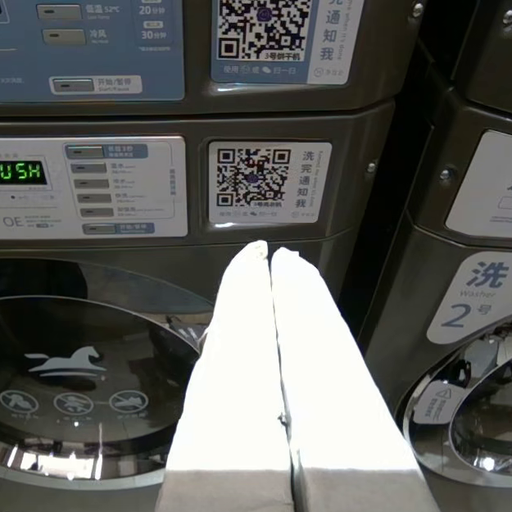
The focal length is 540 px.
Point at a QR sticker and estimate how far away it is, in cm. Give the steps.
Location: (261, 25)
Opposite edges: (216, 30), (308, 30)
Span in the image = 308 - 216 = 92 px
Actual span ≈ 6.4 cm
Distance = focal length * actual span / span in the image = 540 * 6.4 / 92 = 37.6 cm
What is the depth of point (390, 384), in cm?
71.6
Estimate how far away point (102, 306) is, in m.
0.598
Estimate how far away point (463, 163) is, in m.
0.468
